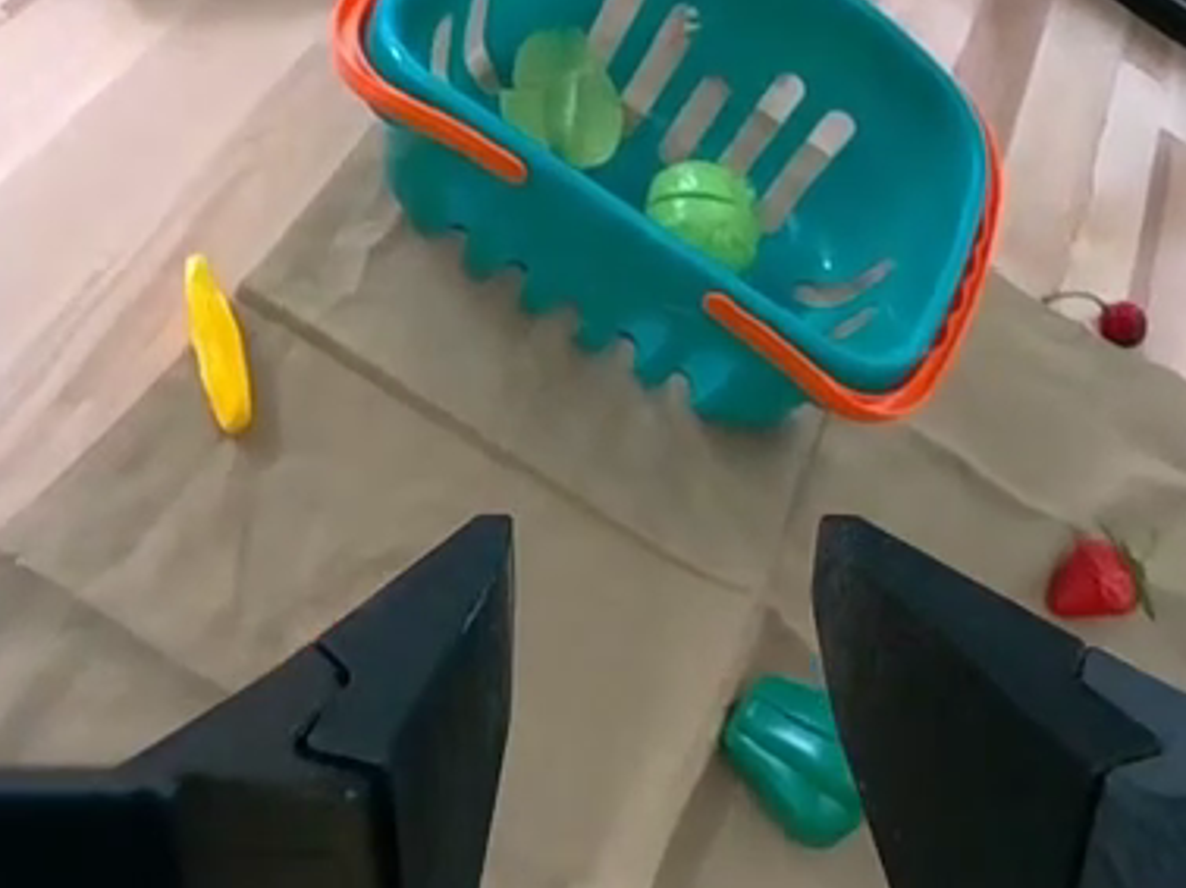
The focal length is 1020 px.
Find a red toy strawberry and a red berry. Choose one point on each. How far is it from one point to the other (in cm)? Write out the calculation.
Red toy strawberry: at (1096, 588), depth ~ 41.2 cm
Red berry: at (1124, 321), depth ~ 50.4 cm
Gap across the image ~ 13.0 cm
Depth gap = 50.4 - 41.2 = 9.2 cm
Straight-line distance = sqrt(gap across the image**2 + depth gap**2) = sqrt(13.0**2 + 9.2**2) = 15.9 cm
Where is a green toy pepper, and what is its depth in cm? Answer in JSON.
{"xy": [782, 745], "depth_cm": 33.4}
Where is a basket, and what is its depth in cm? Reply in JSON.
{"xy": [776, 83], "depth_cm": 42.7}
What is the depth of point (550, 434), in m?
0.381
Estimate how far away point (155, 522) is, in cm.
32.0
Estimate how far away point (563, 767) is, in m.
0.330
